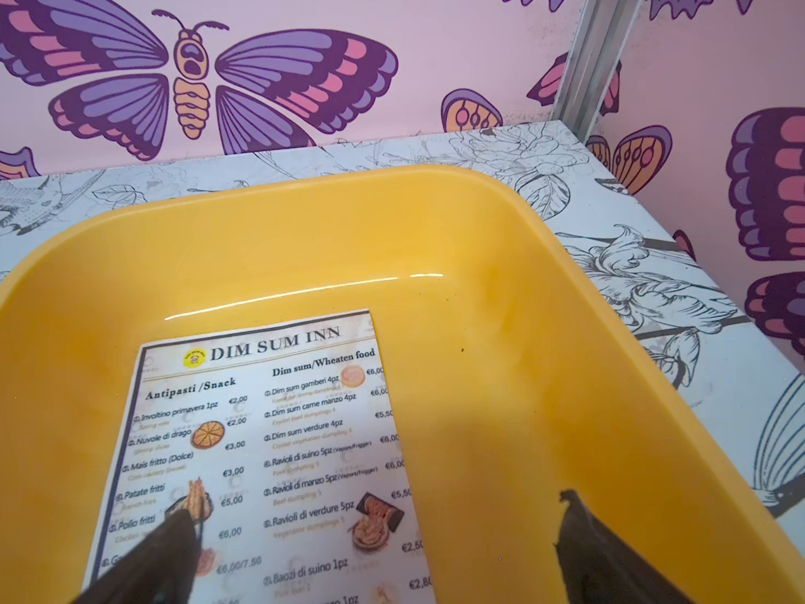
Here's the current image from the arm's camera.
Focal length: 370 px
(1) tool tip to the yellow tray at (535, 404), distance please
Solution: Roughly 5in.
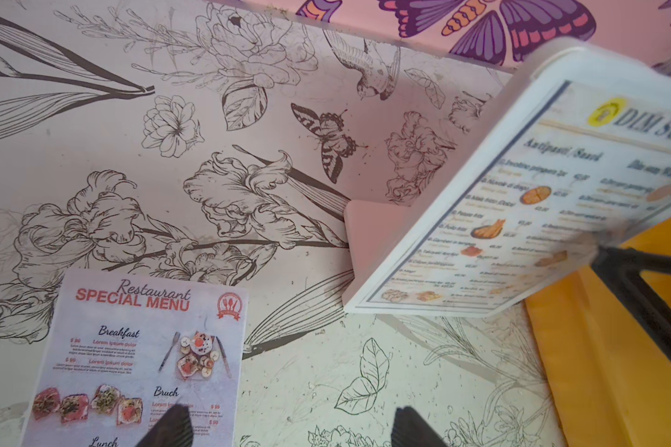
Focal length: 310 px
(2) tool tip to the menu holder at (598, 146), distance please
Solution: Roughly 7in.
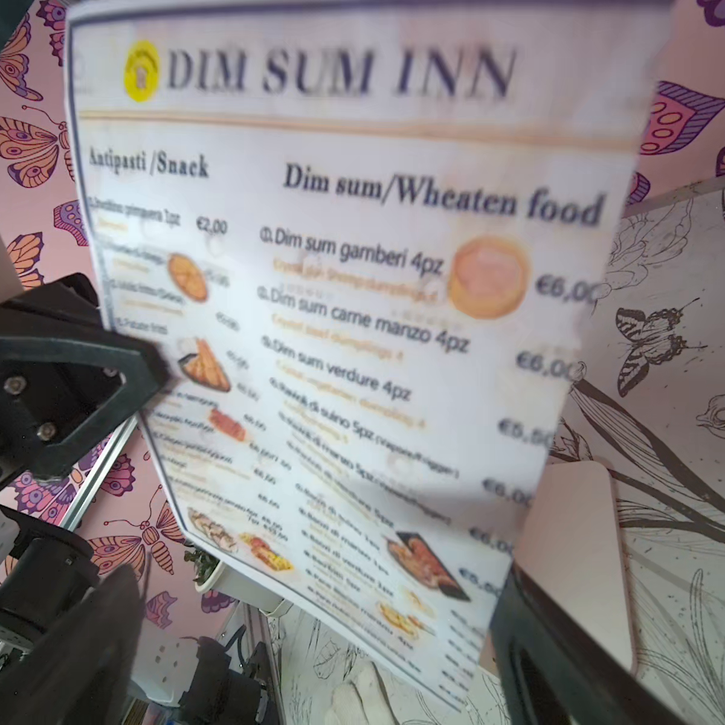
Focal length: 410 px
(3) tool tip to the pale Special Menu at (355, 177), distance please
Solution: Roughly 3in.
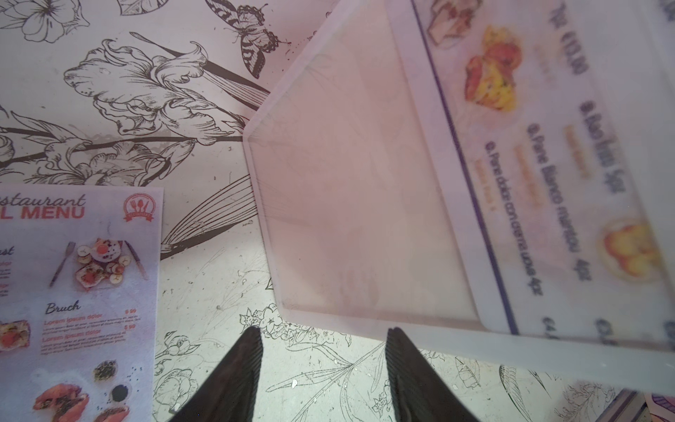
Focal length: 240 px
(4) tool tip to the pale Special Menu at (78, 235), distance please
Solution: Roughly 8in.
